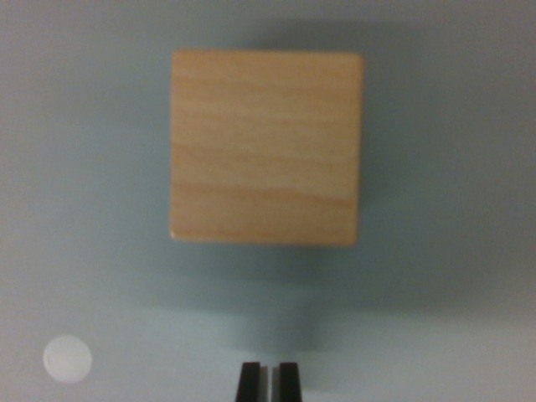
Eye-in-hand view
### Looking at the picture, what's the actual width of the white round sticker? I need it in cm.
1.5cm.

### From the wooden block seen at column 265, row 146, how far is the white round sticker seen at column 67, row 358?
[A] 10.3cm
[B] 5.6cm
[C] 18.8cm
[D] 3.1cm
[A]

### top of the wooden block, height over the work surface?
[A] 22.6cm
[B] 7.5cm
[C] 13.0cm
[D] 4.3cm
[D]

